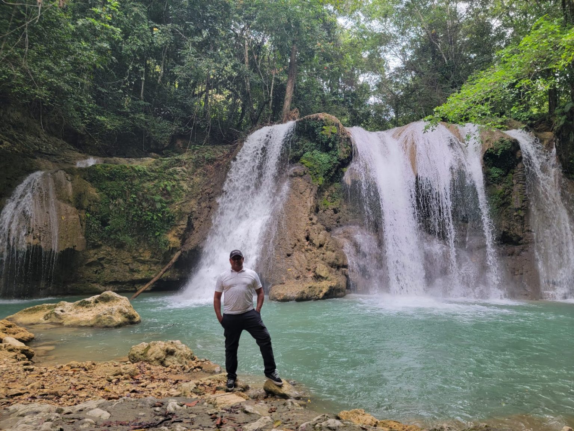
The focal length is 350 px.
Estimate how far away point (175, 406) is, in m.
2.96
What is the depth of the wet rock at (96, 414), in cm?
271.7
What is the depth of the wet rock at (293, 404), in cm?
332.8
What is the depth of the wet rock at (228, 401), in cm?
326.0
